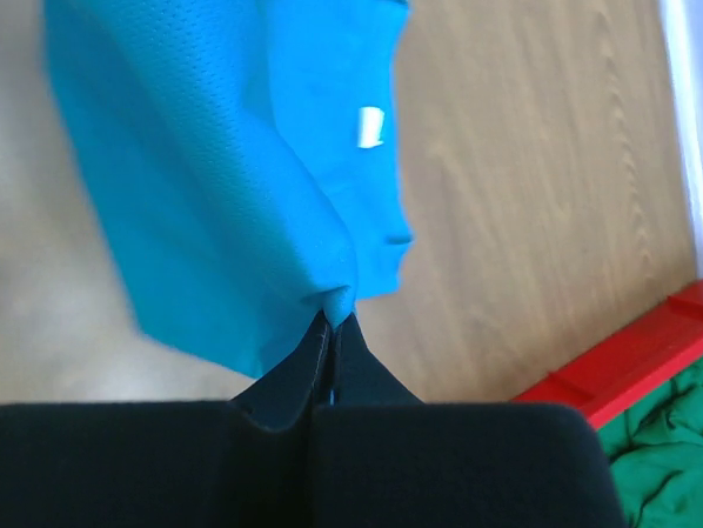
Depth estimate for the point at x=695, y=314, please. [centimeters] Roughly is fine. Spell it out.
Answer: thirty-nine centimetres
Which is nearer in depth, the point at x=493, y=79 or the point at x=662, y=496?
Answer: the point at x=493, y=79
At what distance from the camera does the point at x=553, y=381 appear in centimeters? Roughly is fine. Spell it out.
Answer: thirty-nine centimetres
